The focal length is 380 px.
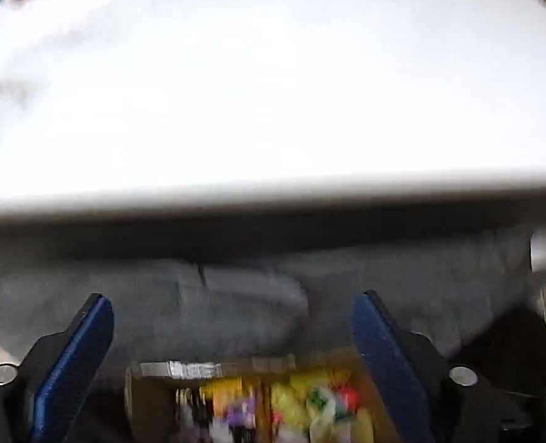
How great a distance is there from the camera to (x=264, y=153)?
0.169 metres

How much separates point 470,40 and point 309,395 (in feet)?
2.155

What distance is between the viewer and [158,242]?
0.176 metres

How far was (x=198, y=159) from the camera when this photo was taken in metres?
0.163

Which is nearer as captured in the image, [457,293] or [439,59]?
[439,59]

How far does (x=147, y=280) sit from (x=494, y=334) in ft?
1.387

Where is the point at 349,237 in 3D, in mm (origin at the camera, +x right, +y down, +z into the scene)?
(40, 8, 196)

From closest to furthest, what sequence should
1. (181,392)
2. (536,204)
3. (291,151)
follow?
1. (291,151)
2. (536,204)
3. (181,392)

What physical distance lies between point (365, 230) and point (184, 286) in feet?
0.409

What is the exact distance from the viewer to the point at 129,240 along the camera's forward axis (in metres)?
0.171

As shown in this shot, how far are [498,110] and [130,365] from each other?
1.441ft

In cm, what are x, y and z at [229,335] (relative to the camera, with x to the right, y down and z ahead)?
(-3.8, 10.3, 33.4)

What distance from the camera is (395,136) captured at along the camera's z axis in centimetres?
18.4

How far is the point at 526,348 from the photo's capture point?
1.231 feet

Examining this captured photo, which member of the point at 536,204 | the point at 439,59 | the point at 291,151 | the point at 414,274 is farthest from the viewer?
the point at 414,274

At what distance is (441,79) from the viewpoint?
220mm

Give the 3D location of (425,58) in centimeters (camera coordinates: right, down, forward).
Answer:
(10.7, -11.0, 23.2)

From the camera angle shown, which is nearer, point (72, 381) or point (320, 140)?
point (72, 381)

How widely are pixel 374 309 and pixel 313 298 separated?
20.1 centimetres

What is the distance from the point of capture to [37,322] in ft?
0.935

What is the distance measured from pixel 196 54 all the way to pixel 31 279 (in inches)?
7.50

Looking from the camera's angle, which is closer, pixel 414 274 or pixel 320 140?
pixel 320 140

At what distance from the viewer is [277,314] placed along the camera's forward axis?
0.272m
